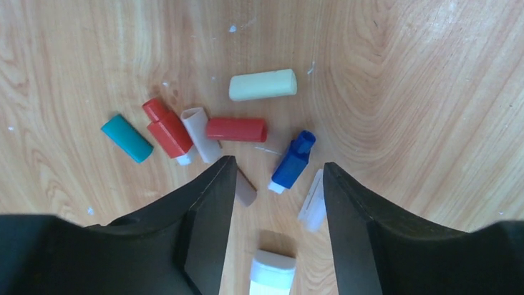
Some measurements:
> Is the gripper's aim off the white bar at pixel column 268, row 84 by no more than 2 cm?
No.
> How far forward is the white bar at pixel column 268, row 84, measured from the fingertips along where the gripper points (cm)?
2.4 cm.
